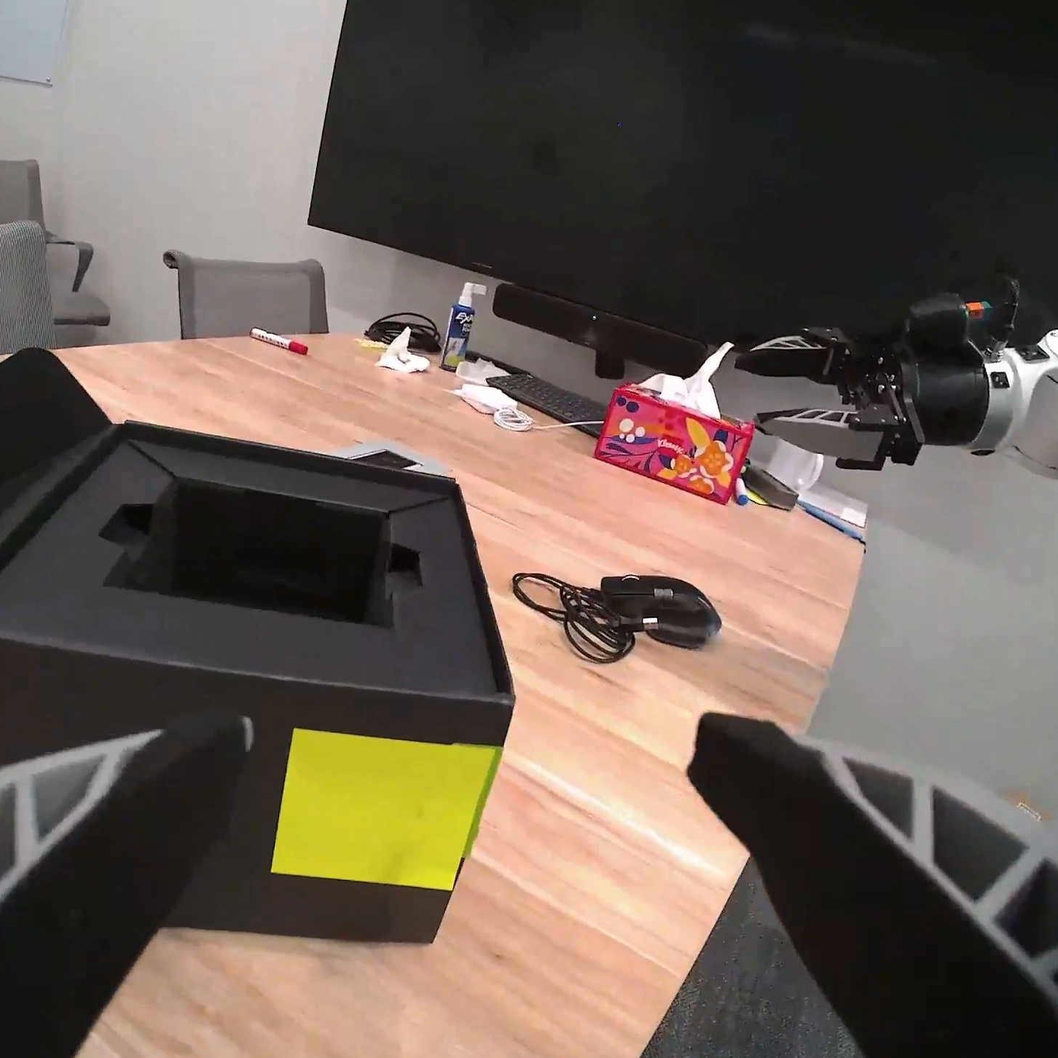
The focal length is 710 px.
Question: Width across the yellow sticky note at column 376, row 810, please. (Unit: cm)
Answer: The estimated width of the yellow sticky note at column 376, row 810 is 7.9 cm.

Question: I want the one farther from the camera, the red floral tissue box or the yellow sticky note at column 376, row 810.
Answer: Of the red floral tissue box and the yellow sticky note at column 376, row 810, the more distant from the viewpoint is the red floral tissue box.

